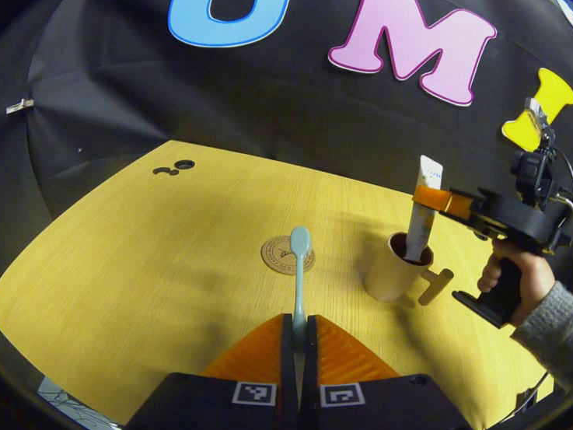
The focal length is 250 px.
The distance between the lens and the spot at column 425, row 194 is 0.288 m.
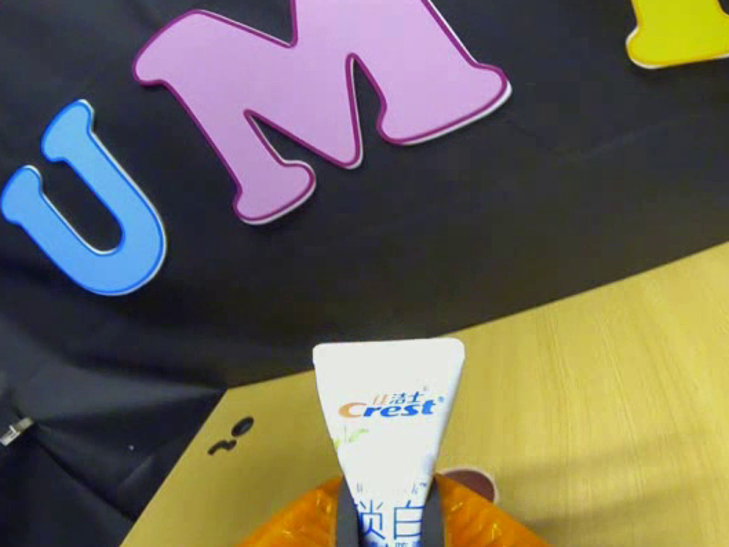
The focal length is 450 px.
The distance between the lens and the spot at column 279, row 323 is 0.681 m.
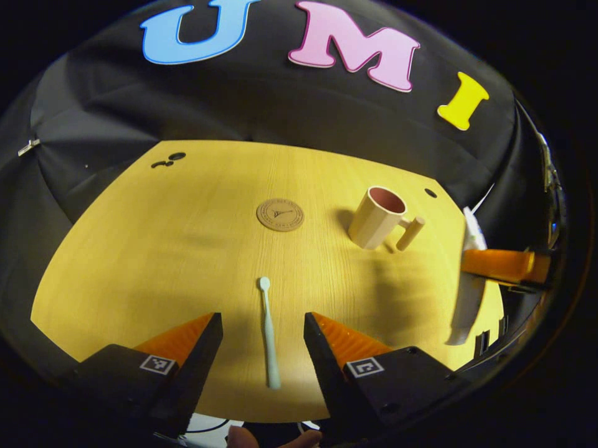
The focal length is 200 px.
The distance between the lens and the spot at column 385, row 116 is 0.477 m.
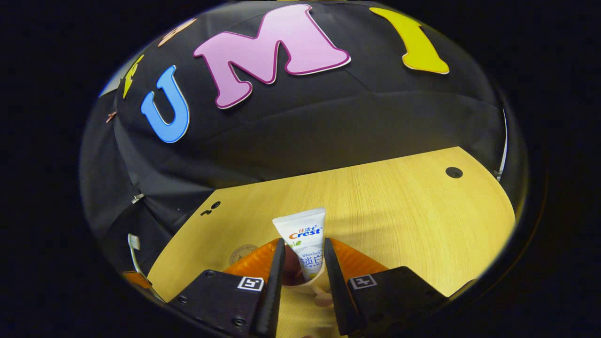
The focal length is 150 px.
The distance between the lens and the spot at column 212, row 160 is 0.493 m.
